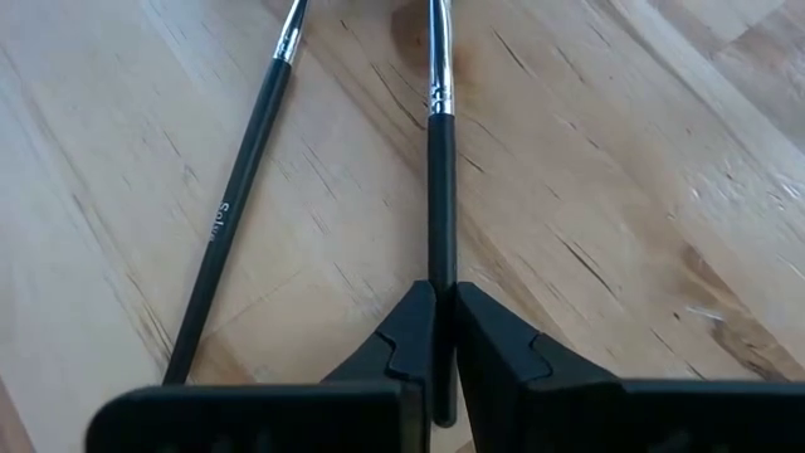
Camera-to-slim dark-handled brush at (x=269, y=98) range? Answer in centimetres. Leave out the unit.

11.1

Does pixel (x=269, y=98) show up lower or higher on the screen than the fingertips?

higher

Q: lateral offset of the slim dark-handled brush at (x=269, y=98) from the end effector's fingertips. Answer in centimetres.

4.9 to the left

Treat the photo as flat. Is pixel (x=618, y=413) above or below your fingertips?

below

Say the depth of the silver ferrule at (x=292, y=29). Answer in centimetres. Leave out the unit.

11.6

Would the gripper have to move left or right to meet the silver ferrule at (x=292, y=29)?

left

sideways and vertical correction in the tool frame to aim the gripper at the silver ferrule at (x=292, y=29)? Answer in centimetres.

4.4 to the left and 6.8 up

